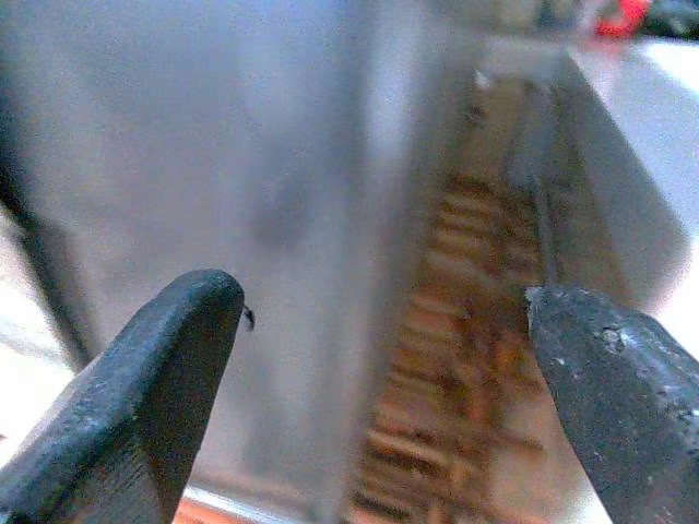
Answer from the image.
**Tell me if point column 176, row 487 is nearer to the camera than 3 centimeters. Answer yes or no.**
No

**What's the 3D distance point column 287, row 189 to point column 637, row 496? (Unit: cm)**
10.2 centimeters

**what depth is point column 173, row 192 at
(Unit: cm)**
13.3 centimeters

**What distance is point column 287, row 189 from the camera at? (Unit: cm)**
12.7 centimeters

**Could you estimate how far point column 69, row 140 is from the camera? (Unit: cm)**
12.9 centimeters

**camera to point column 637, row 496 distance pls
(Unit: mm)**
65 millimeters

